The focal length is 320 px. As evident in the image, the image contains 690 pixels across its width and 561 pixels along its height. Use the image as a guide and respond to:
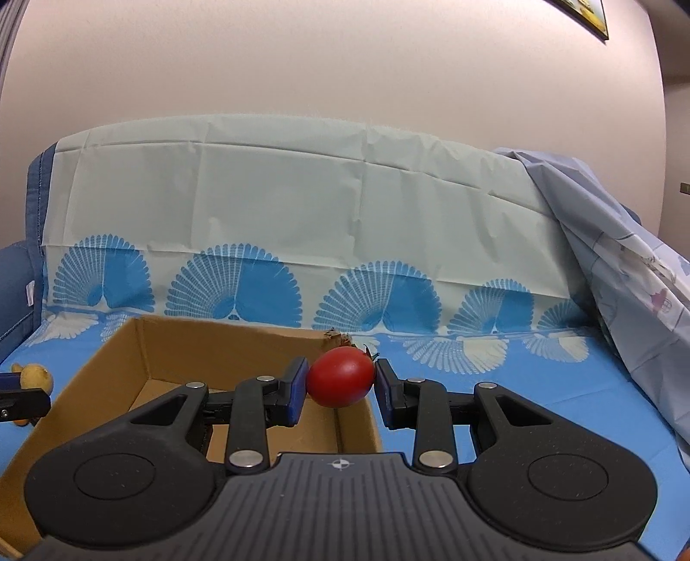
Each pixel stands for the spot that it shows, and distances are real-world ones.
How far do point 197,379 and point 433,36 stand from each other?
39.08 inches

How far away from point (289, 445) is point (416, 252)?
0.47 metres

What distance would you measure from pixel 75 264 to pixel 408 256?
0.72m

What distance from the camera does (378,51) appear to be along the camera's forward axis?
67.7cm

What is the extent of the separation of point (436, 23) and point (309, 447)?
1048 mm

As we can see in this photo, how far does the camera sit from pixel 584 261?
0.69 meters

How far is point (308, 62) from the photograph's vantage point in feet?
2.17

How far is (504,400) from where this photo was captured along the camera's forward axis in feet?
0.27

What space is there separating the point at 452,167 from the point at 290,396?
690 millimetres

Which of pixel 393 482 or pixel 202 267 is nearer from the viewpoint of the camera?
pixel 393 482

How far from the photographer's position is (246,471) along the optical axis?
0.05 metres

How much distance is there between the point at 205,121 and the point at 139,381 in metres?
0.51

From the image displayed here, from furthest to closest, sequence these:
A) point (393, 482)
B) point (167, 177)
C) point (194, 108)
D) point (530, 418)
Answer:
point (194, 108)
point (167, 177)
point (530, 418)
point (393, 482)

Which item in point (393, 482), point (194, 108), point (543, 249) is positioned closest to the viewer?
point (393, 482)

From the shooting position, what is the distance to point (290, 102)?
0.69m

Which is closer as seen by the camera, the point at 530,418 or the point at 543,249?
the point at 530,418

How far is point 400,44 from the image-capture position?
2.221ft

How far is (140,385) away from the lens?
1.193 ft

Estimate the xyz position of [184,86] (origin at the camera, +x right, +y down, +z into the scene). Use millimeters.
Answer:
(-391, -510, 627)

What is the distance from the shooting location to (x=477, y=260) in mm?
692

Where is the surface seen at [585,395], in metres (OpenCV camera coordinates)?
(0.492, 0.212, 0.484)

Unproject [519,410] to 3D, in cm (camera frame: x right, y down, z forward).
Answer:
(5.1, 3.4, 7.7)

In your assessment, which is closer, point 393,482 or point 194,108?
point 393,482
